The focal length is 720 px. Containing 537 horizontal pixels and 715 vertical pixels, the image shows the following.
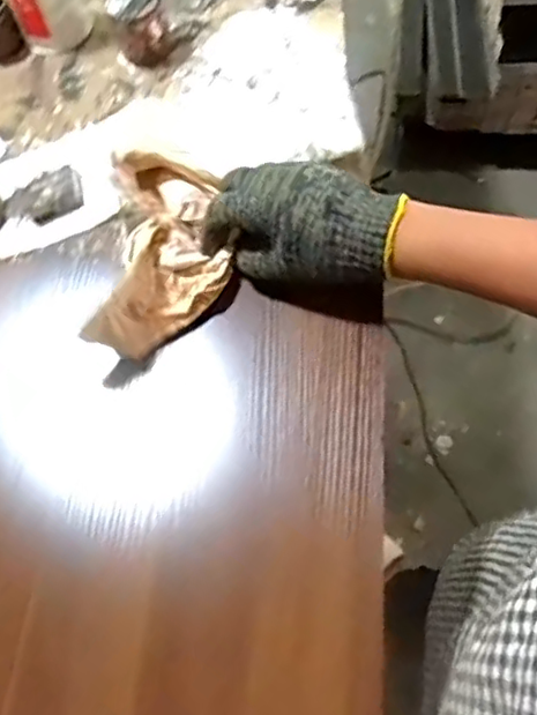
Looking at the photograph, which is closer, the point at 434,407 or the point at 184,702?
the point at 184,702

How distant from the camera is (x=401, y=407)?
4.925 feet

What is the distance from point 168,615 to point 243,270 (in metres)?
0.256

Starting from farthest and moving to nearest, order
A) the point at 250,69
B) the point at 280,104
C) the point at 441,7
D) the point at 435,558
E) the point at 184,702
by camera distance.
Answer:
the point at 441,7 > the point at 435,558 > the point at 250,69 > the point at 280,104 > the point at 184,702

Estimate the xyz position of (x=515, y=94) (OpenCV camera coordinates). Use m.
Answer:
(0.551, -0.589, 1.616)

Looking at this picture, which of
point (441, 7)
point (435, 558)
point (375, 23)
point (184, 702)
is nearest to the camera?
point (184, 702)

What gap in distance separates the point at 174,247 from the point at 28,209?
273 mm

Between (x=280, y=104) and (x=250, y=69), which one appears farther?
(x=250, y=69)

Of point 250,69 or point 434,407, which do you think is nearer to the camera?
point 250,69

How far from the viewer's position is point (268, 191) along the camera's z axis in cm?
50.3

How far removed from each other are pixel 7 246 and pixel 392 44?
61.23 inches

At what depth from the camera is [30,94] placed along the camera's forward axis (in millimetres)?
851

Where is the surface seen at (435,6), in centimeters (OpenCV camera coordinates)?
(40.9, -85.9, 175.7)

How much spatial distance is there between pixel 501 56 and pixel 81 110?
108.4 cm

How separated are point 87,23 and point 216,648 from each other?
2.488ft

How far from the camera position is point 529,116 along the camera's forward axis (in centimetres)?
165.4

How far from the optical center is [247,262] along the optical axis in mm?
539

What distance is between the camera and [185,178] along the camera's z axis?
57.3 cm

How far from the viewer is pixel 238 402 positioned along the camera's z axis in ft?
1.924

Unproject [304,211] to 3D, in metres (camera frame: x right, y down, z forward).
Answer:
(0.024, -0.100, 0.490)

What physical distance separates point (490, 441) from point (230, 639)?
114.7 centimetres

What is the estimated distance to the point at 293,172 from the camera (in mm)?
503

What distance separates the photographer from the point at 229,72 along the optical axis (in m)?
0.835
